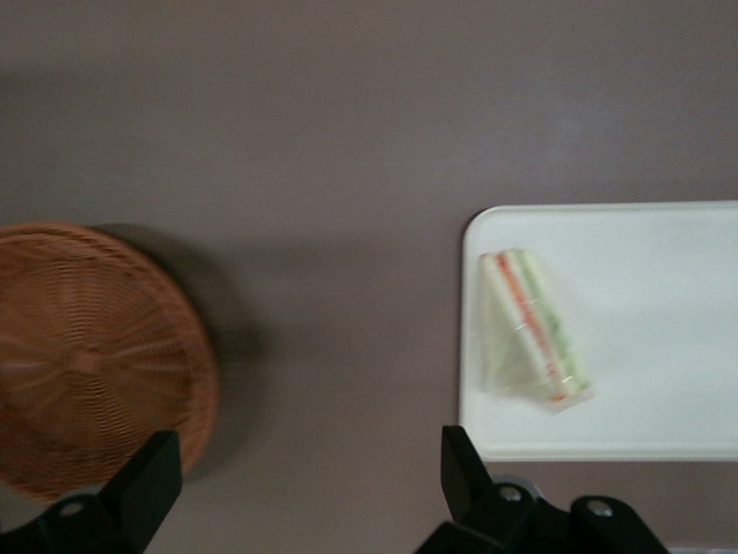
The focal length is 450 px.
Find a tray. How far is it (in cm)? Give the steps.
Location: (659, 336)
Edges: (598, 206), (598, 461)
Size in the image = 461 − 206 = 255 px
True size ≈ 26.9 cm
Distance = focal length × true size / size in the image = 450 × 26.9 / 255 = 47.5 cm
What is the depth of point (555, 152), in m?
0.420
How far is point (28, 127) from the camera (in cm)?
43.4
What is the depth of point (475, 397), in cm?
46.6
